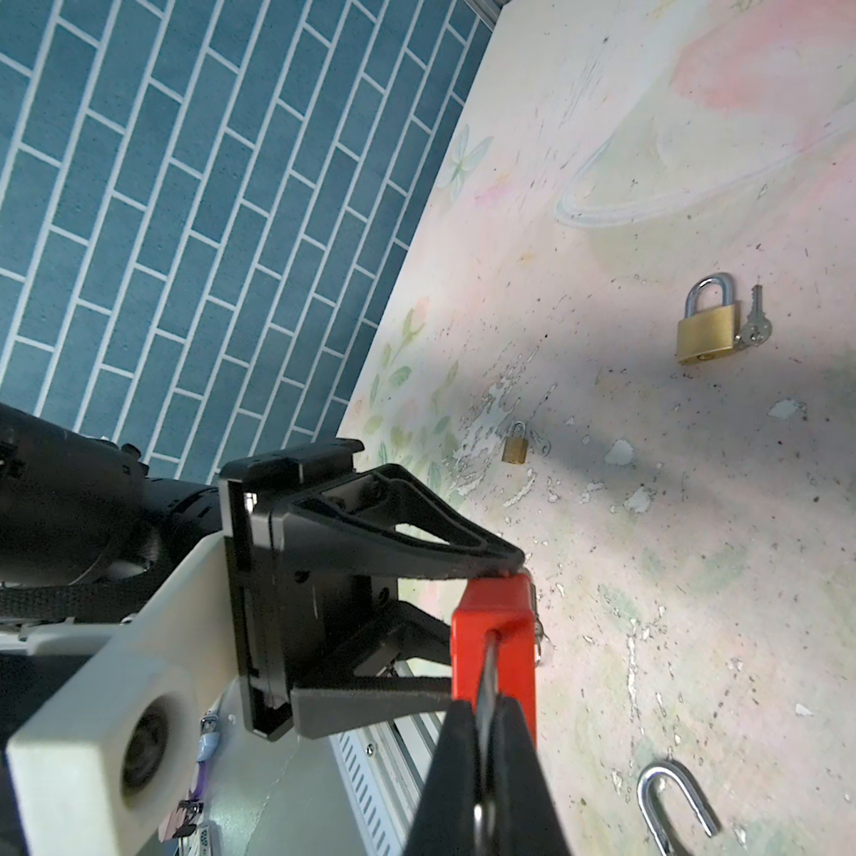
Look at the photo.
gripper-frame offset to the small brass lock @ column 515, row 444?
right by 0.035 meters, down by 0.092 meters, forward by 0.300 meters
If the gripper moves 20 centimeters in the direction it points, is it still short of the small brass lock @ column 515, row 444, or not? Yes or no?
yes
